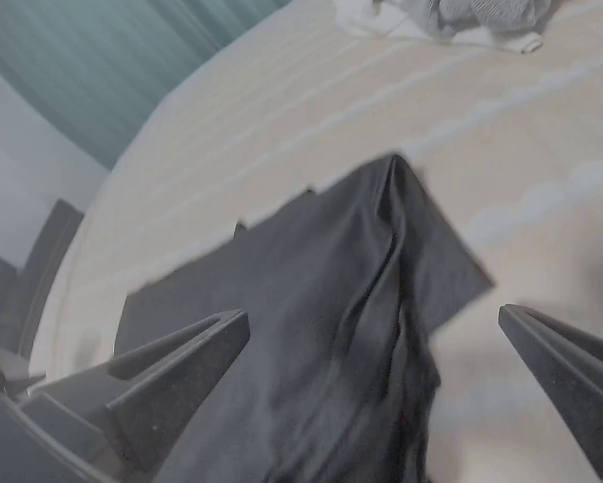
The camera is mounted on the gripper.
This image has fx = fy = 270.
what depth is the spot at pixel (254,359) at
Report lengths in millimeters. 158 mm
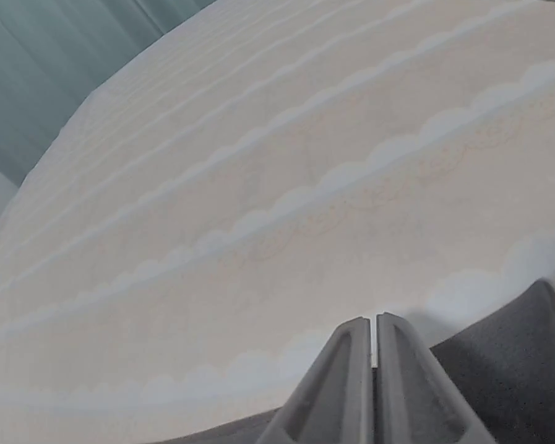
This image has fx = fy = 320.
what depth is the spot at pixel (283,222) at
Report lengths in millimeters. 160 mm
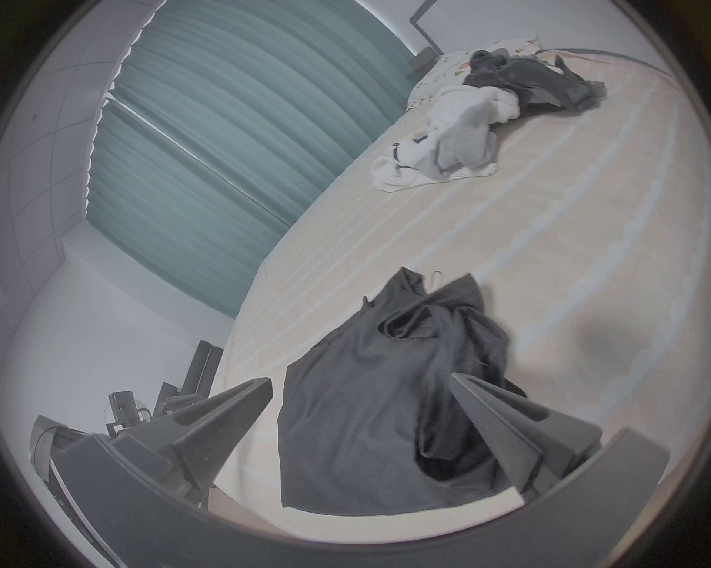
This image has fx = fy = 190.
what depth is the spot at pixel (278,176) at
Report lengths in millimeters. 1333 mm
